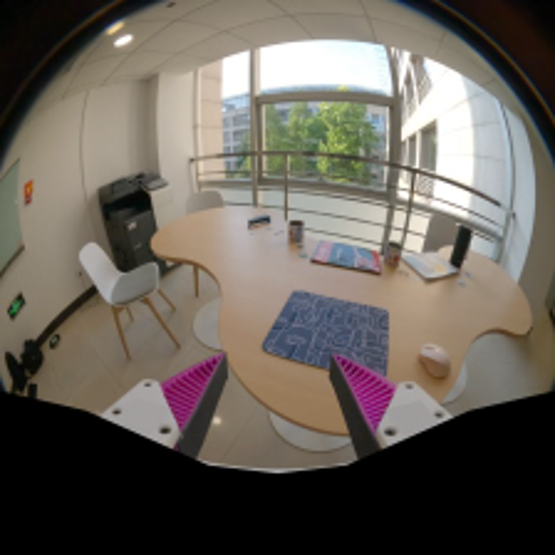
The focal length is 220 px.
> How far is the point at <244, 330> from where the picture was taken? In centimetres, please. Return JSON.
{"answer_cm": 54.7}
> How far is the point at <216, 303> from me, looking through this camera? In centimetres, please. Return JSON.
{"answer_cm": 180.3}
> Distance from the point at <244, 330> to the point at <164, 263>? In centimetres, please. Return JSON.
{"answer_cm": 200.6}
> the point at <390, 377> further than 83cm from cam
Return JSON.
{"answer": false}
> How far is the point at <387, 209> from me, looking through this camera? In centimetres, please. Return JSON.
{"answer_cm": 192.4}
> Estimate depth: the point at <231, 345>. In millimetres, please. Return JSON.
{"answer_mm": 506}
